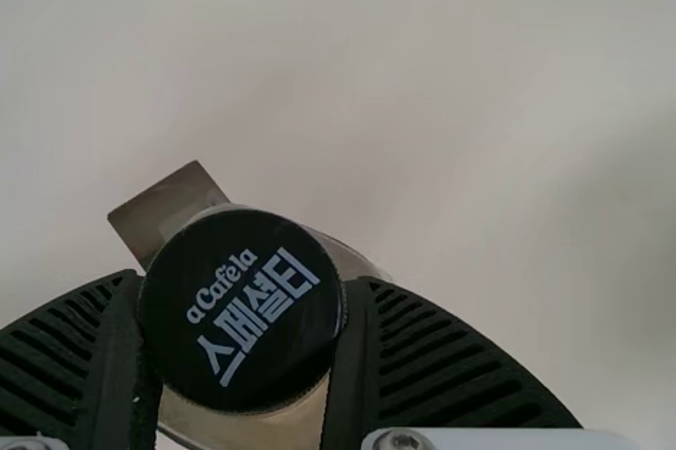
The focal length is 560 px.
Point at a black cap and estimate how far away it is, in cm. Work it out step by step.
Pixel: (242, 314)
Opposite edges: (140, 309), (344, 309)
Apparent size = 344 - 140 = 204 px
Real size ≈ 3.8 cm
Depth = focal length * real size / apparent size = 560 * 3.8 / 204 = 10.4 cm
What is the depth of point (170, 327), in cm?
10.4
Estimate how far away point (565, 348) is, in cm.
29.7
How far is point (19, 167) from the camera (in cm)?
33.0
